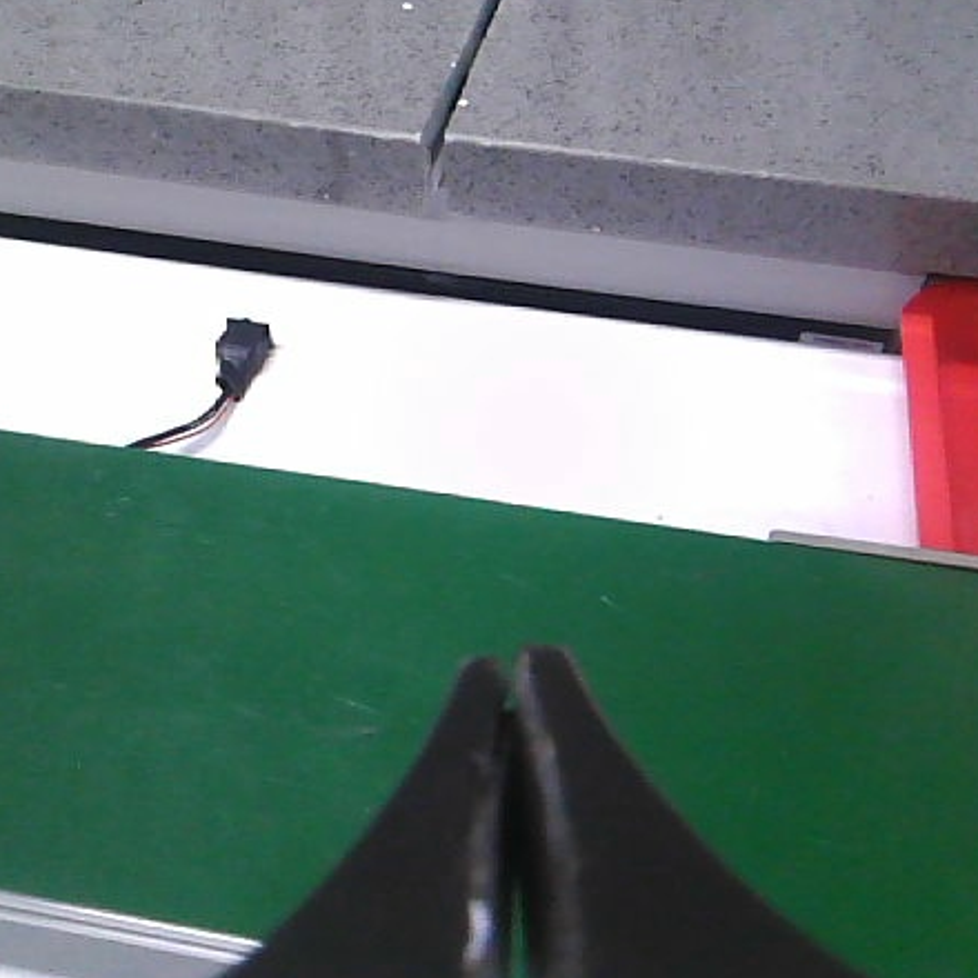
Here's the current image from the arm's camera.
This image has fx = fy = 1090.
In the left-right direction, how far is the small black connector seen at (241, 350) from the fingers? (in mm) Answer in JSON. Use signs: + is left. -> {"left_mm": 125}
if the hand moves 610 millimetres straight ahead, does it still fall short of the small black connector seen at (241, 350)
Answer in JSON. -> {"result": false}
